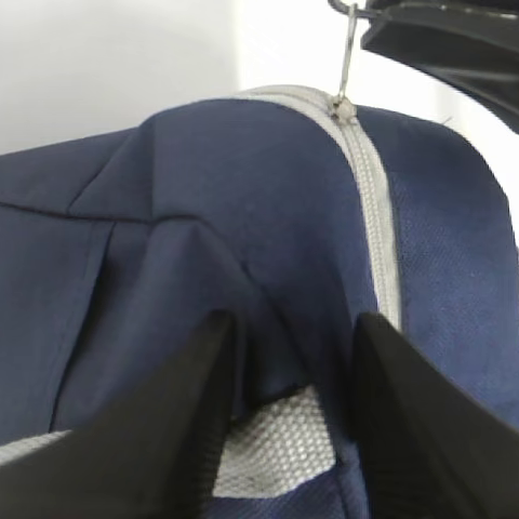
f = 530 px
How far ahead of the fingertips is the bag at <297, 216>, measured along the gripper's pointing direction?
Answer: The bag at <297, 216> is 15 millimeters ahead.
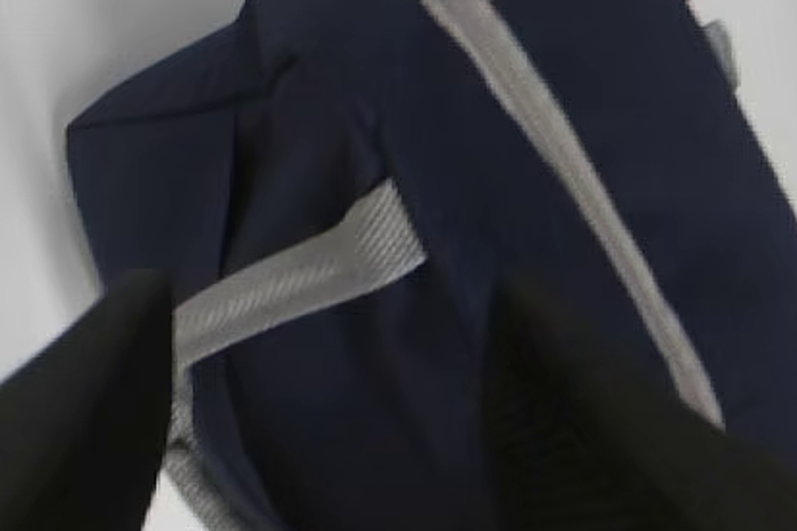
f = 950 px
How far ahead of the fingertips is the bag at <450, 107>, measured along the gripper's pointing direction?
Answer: The bag at <450, 107> is 119 millimeters ahead.
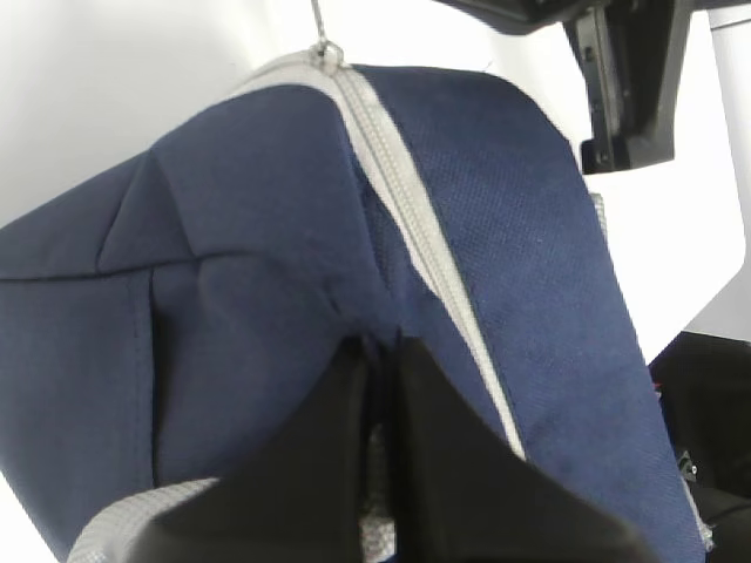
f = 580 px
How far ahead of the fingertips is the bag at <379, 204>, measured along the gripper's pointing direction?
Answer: The bag at <379, 204> is 17 millimeters ahead.
